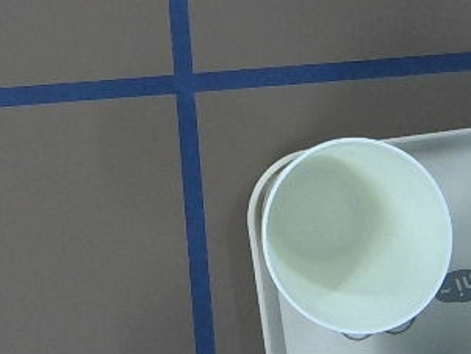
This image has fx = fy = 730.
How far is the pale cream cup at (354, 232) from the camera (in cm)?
35.6
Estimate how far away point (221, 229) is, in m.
0.37
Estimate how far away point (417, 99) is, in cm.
38.1
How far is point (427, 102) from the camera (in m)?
0.38
